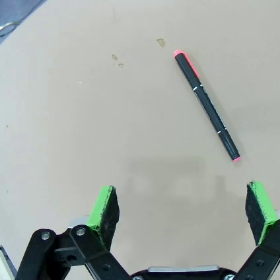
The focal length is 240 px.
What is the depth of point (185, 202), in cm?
24.4
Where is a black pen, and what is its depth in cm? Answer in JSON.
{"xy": [206, 106], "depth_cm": 24.5}
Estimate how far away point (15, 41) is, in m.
0.305
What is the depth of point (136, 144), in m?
0.258
